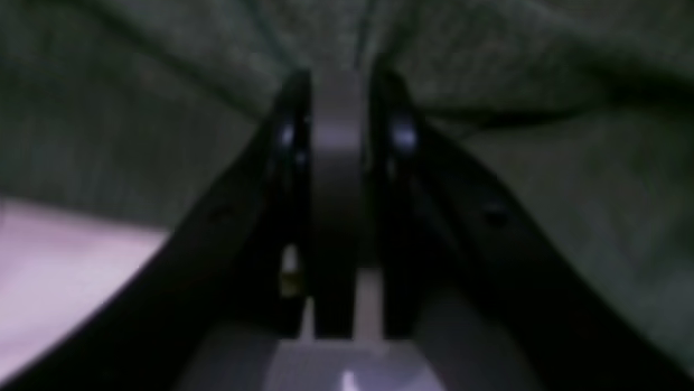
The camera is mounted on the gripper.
| range to pixel (663, 297) (cm) | 14.5 |
| pixel (189, 239) or pixel (579, 226) farther away | pixel (579, 226) |
| depth to pixel (46, 184) (cm) | 17.2 |
| the t-shirt near (645, 103) camera depth (cm) | 14.8 |
| depth to pixel (652, 214) (cm) | 14.7 |
| estimated depth of pixel (31, 271) (cm) | 18.3 |
| measured depth of pixel (39, 336) (cm) | 18.8 |
